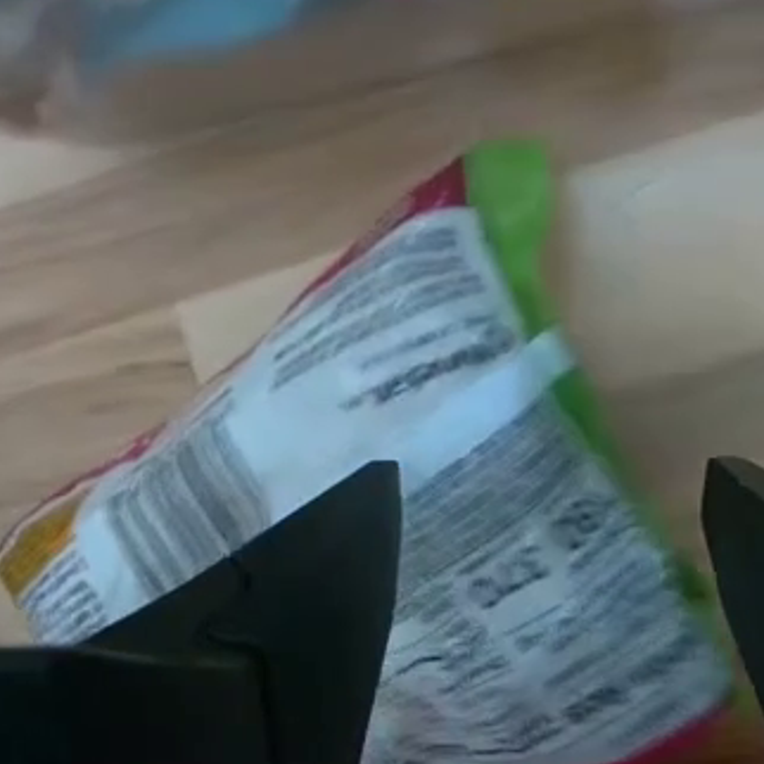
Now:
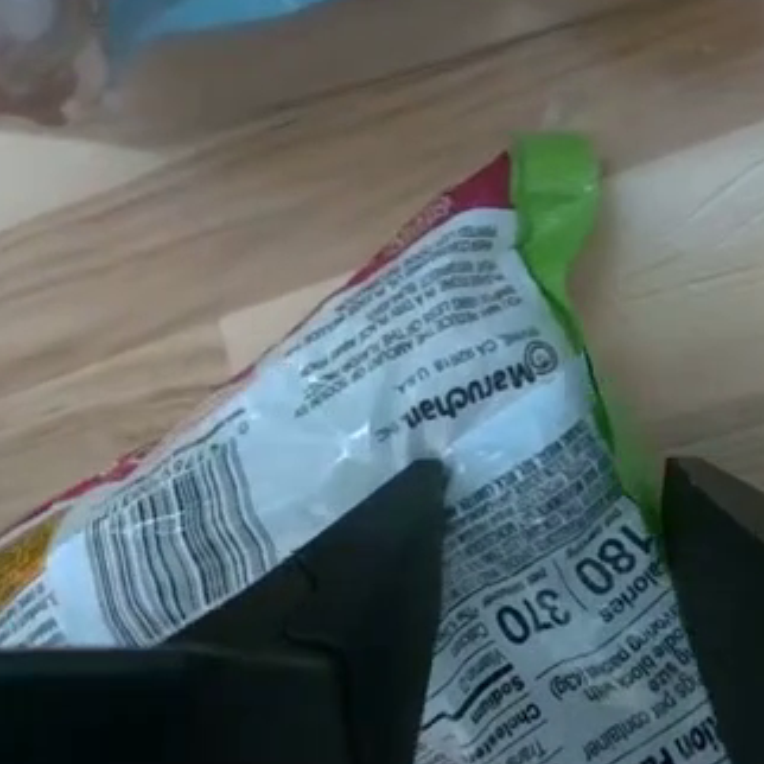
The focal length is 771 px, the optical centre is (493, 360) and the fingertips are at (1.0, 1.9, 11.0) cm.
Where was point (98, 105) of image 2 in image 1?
[69, 112]
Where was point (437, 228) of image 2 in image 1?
[401, 227]
